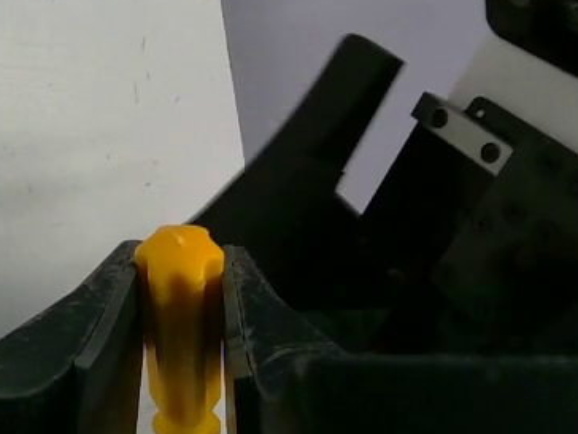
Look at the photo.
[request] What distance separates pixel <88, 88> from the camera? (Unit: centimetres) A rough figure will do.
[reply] around 40 cm
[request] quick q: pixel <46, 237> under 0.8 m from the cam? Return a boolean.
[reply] true
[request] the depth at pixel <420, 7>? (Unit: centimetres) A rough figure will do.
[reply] around 63 cm
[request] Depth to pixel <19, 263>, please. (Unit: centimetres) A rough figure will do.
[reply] around 33 cm
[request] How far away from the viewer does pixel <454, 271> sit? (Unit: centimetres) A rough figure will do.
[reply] around 18 cm
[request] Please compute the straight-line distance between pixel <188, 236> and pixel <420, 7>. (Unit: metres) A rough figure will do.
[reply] around 0.56 m
